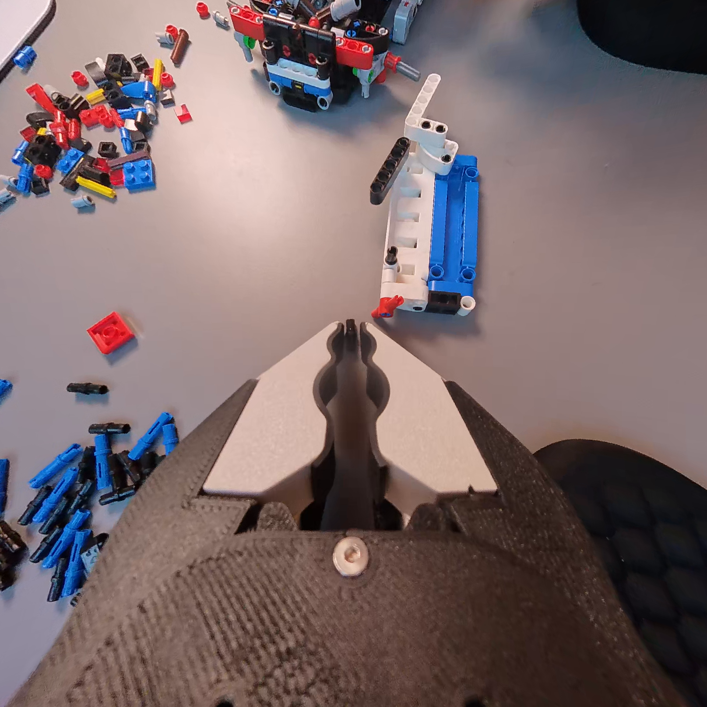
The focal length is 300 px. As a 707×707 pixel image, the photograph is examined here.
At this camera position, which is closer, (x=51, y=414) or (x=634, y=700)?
(x=634, y=700)

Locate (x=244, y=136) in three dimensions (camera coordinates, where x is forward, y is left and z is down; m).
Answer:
(0.185, 0.068, -0.135)

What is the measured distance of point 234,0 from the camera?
0.208 m

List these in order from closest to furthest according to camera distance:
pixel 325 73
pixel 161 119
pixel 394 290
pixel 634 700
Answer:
pixel 634 700, pixel 394 290, pixel 325 73, pixel 161 119

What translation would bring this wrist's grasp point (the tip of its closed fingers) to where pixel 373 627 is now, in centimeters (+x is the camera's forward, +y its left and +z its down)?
(-11.0, -0.3, 5.4)

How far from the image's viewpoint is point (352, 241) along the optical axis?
16.8cm

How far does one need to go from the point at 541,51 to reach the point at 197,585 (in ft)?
1.060

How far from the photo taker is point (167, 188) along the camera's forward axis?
17.6 centimetres

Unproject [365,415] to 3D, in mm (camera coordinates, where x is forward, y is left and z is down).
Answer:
(146, -6, 31)

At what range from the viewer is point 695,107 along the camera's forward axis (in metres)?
0.189

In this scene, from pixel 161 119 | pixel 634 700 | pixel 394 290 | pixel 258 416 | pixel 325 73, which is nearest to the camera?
pixel 634 700

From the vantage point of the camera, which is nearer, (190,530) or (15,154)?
(190,530)

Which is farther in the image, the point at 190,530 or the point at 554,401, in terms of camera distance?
the point at 554,401

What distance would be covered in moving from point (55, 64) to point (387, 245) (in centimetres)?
25.9

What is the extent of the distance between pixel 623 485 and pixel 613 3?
291mm

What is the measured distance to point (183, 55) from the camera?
7.84 inches

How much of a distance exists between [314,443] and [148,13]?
32.2 centimetres

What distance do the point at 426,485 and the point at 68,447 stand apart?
0.540ft

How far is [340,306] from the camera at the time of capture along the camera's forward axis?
6.28 inches

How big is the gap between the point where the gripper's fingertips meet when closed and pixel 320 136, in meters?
0.127

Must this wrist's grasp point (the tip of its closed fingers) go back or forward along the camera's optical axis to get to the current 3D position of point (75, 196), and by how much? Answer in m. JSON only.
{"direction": "forward", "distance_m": 0.021}

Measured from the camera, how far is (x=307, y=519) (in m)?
0.135

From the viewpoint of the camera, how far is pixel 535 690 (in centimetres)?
3.8

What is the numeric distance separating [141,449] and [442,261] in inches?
6.81

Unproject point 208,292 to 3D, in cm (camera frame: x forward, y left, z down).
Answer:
(16.1, 7.9, -3.3)

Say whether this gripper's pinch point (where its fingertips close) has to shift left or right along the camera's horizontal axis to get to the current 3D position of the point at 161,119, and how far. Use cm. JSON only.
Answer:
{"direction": "left", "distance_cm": 12.1}

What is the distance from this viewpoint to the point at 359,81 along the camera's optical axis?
19.4 cm
